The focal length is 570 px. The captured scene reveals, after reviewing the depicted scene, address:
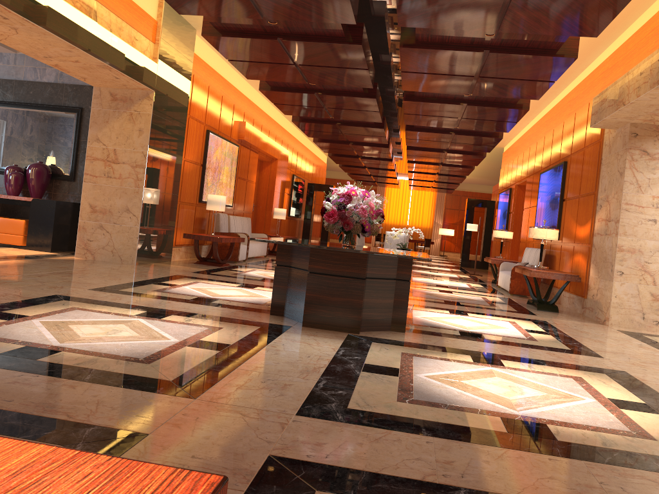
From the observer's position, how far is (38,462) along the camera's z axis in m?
0.82

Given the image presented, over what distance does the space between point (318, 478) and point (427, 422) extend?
0.92 meters

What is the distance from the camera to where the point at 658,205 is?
7534 mm

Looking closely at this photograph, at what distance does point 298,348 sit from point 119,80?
5904 mm

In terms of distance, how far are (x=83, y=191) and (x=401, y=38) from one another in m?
5.47

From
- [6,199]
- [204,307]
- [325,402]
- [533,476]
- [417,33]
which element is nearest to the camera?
[533,476]

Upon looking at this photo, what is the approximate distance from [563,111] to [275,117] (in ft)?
27.1

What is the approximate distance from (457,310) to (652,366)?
2807mm

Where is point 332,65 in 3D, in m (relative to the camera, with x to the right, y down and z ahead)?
(0.04, -2.33, 8.39)

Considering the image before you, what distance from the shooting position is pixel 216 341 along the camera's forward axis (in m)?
4.13

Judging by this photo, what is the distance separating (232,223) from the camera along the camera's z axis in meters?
12.6

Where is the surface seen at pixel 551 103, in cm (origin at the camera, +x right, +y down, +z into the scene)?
(488, -265, 1255)

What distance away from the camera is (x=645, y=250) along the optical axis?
24.8ft

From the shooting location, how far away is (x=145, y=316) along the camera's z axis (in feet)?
15.8

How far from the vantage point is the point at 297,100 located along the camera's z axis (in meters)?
11.0

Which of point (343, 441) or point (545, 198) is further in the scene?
point (545, 198)

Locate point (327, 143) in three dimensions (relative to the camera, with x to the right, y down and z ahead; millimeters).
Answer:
(-46, -2299, 16291)

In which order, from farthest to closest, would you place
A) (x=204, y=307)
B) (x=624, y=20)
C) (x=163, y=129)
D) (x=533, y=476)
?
(x=163, y=129) → (x=624, y=20) → (x=204, y=307) → (x=533, y=476)

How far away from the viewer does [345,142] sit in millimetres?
16063

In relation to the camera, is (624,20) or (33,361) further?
(624,20)

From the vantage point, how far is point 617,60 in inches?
328

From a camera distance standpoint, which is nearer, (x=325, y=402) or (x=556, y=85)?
(x=325, y=402)

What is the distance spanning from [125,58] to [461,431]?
7072 mm
